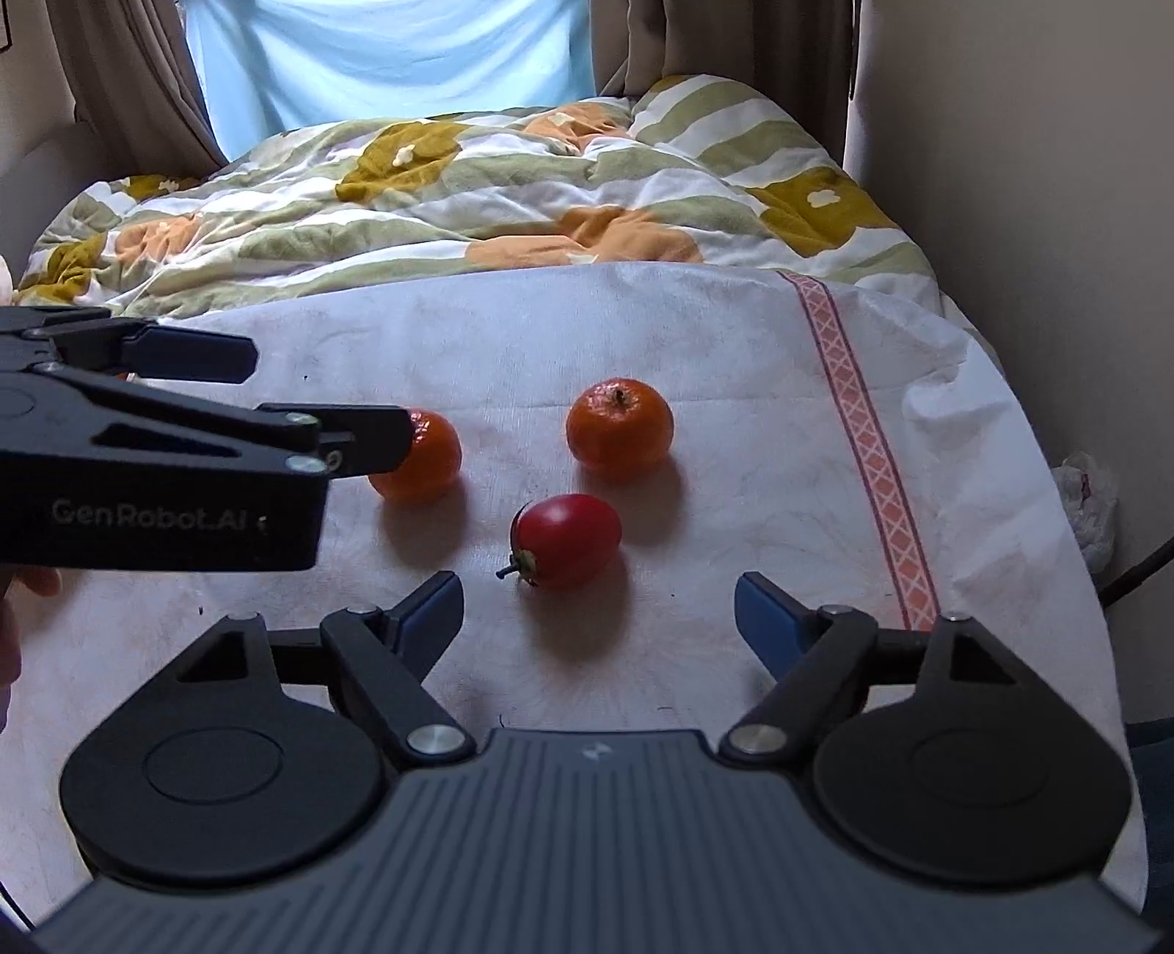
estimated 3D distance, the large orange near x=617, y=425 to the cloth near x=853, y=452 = 10.4 cm
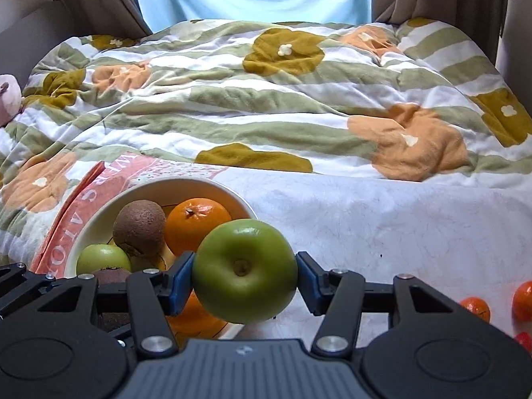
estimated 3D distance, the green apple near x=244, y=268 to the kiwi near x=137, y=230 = 17.4 cm
